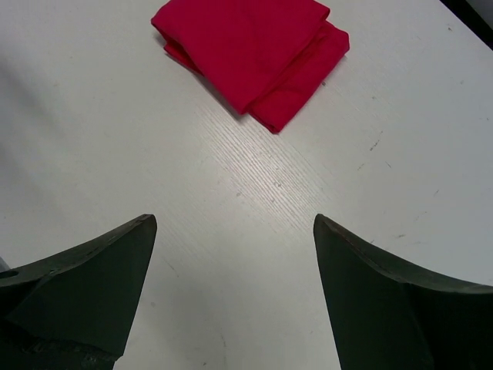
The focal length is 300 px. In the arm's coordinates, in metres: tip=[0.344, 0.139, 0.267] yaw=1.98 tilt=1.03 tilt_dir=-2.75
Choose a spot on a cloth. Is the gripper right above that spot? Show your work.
Cloth: at (266, 53)
Going straight down, the gripper lands at: (237, 229)
Offset right in the picture ≈ 0.034 m
Offset up in the picture ≈ 0.227 m
Picture right, in the arm's axes = (cos(yaw), sin(yaw)) = (cos(1.98), sin(1.98)) = (-0.398, 0.917)
Picture up, in the arm's axes = (-sin(yaw), cos(yaw)) = (-0.917, -0.398)
Move = offset right × picture right + offset up × picture up = 0.034 × (-0.398, 0.917) + 0.227 × (-0.917, -0.398) = (-0.222, -0.059) m
Goal = tip + move = (0.344, 0.139) + (-0.222, -0.059) = (0.122, 0.080) m
Length of the move = √((-0.222)² + (-0.059)²) = 0.230 m
Lined up (within 0.02 m)? 0.230 ≥ 0.02, so no
